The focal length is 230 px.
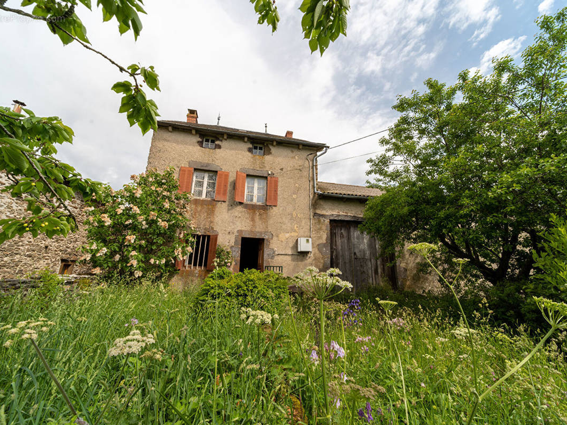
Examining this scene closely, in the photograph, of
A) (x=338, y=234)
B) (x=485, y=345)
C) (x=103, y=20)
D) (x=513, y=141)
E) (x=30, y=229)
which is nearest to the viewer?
(x=103, y=20)

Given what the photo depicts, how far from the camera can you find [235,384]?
174 cm

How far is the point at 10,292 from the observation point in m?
3.30

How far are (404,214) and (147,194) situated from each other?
7.67 meters

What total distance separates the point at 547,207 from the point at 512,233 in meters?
0.98

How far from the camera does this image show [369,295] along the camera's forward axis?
738 cm

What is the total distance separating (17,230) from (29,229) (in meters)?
0.07

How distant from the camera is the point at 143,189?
745 centimetres

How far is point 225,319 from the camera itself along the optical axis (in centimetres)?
292

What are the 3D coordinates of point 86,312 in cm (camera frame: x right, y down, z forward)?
(-231, 118, 283)

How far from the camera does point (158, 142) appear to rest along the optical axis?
345 inches

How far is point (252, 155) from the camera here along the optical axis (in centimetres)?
949

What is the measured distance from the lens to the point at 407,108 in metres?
7.23

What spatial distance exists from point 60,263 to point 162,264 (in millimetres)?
3831

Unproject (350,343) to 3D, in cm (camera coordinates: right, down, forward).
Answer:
(78, 150, 265)

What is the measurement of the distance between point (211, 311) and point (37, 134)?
8.07 feet

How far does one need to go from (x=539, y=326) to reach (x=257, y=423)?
15.9 ft

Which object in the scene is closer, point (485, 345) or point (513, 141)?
point (485, 345)

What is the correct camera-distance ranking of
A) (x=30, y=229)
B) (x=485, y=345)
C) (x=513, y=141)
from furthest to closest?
(x=513, y=141) → (x=485, y=345) → (x=30, y=229)

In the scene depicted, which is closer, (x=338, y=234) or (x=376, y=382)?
(x=376, y=382)

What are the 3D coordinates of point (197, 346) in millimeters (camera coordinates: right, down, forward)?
(-775, 1216, 2147)

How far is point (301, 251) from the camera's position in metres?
8.65

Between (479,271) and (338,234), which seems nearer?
(479,271)
